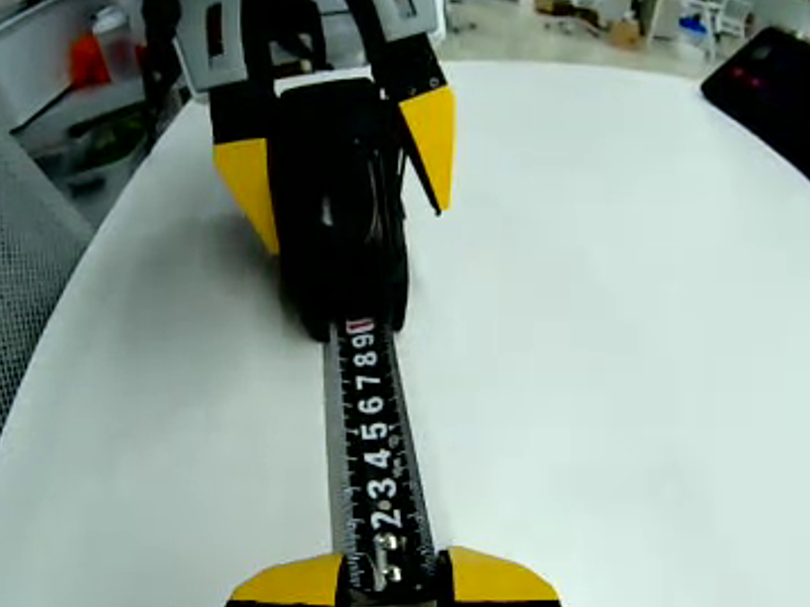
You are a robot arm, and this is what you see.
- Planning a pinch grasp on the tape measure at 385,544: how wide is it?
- About 0.024 m.
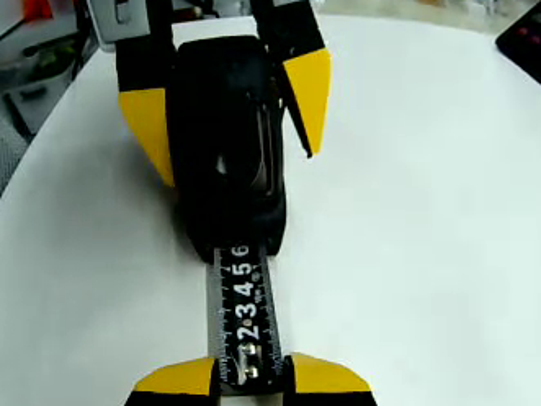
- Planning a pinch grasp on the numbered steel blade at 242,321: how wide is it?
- About 0.026 m.
